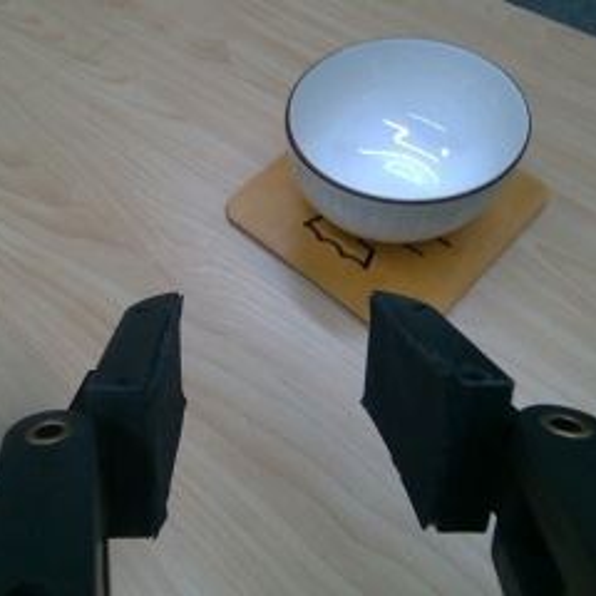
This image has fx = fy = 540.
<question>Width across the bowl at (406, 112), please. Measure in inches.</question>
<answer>Something like 4.3 in.</answer>
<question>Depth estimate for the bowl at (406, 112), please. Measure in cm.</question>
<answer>The depth is 27.4 cm.</answer>
